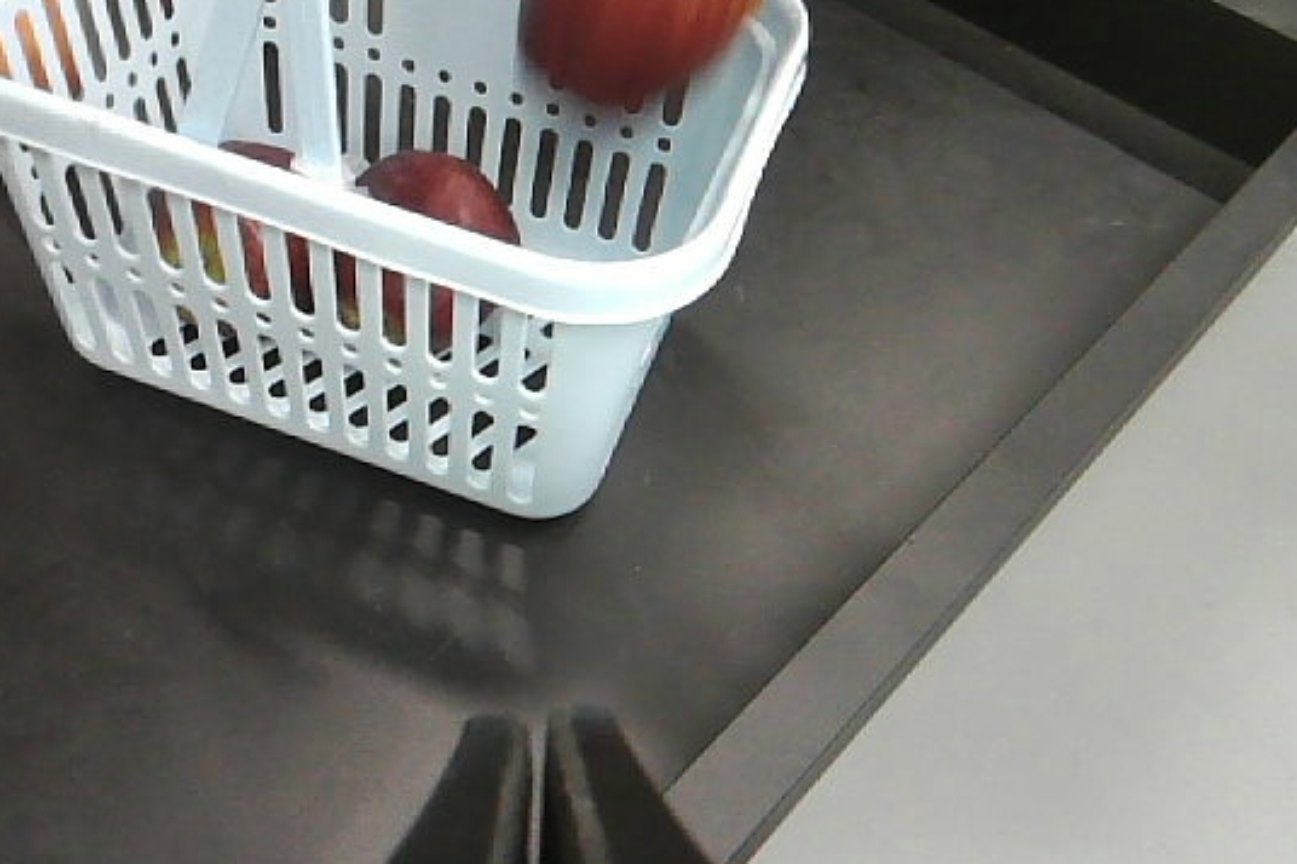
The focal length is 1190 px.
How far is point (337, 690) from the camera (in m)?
0.416
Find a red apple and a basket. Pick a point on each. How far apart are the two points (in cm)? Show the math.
Red apple: pixel (618, 35), depth: about 42.3 cm
Basket: pixel (204, 267), depth: about 40.6 cm
Difference across the image: about 16.5 cm
Depth difference = 42.3 - 40.6 = 1.7 cm
Total distance = sqrt(difference across the image^2 + depth difference^2) = sqrt(16.5^2 + 1.7^2) = 16.6 cm
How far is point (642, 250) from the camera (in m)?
0.530
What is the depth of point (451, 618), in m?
0.437
